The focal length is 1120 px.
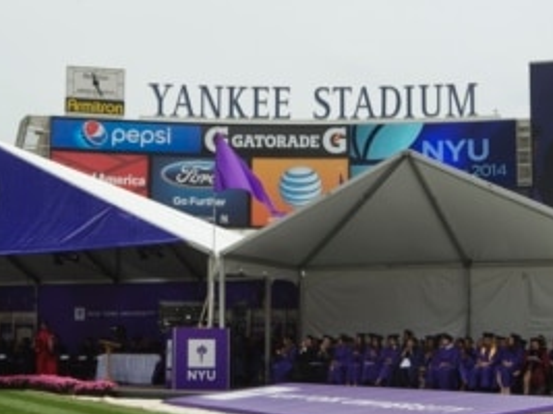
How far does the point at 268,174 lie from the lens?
5432 cm

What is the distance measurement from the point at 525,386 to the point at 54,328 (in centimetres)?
1536

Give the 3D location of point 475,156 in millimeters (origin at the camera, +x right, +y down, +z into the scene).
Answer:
(9315, -2383, 53465)

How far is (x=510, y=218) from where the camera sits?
2309 cm

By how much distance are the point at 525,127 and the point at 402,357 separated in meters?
34.5

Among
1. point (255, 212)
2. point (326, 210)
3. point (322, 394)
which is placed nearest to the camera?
point (322, 394)

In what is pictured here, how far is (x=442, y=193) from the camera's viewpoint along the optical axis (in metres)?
22.8

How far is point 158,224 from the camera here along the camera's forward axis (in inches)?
923

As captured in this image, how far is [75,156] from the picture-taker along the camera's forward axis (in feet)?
174

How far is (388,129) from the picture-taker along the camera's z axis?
55.1m

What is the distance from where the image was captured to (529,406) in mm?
13746

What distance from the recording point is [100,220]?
78.8ft

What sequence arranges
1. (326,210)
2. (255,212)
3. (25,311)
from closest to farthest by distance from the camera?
(326,210) → (25,311) → (255,212)

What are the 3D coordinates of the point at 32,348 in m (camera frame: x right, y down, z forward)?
(-6.48, 3.76, 29.33)

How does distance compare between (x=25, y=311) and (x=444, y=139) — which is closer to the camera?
(x=25, y=311)

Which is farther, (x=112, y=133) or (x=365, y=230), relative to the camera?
(x=112, y=133)

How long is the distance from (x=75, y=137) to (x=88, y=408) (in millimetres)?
36984

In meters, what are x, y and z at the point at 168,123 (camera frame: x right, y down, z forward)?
(-5.30, -4.12, 54.83)

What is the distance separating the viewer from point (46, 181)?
2523cm

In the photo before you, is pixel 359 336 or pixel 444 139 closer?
pixel 359 336

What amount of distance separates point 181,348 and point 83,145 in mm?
31608

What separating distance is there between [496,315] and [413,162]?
5753 mm

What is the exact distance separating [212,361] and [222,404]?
572cm
